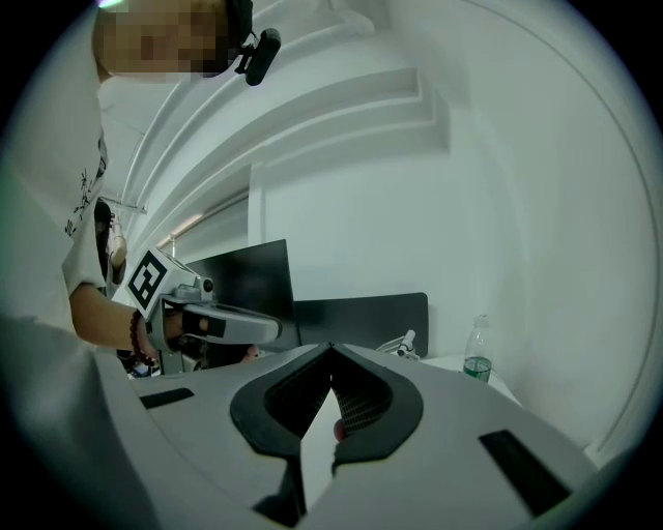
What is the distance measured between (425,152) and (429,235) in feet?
1.12

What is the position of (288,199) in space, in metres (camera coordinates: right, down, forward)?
(-0.201, -0.293, 0.664)

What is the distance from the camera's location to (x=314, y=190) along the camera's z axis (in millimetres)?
625

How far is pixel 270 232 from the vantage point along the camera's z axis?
0.69 m

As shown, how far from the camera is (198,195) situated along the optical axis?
902mm

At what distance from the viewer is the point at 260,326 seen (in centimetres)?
14.7

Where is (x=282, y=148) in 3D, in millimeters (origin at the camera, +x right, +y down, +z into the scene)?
(-265, -604, 689)

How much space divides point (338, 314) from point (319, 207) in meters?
0.42

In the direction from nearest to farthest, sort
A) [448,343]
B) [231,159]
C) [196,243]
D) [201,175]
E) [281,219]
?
1. [448,343]
2. [281,219]
3. [231,159]
4. [201,175]
5. [196,243]

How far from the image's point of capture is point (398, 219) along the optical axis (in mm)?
524

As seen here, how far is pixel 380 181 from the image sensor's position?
21.38 inches

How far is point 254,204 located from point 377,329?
77.8 cm

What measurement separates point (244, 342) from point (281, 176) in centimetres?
75.9

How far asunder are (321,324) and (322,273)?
0.627 ft

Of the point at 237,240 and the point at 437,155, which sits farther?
the point at 237,240

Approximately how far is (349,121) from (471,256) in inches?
30.35

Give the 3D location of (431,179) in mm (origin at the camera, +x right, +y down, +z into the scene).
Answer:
(366, -314, 485)

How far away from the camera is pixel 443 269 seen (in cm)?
47.2

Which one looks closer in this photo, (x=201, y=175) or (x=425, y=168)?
(x=425, y=168)

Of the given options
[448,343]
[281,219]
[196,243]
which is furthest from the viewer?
[196,243]

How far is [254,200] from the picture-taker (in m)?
0.71

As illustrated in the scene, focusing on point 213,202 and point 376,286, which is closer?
point 376,286

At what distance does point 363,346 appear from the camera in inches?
19.70
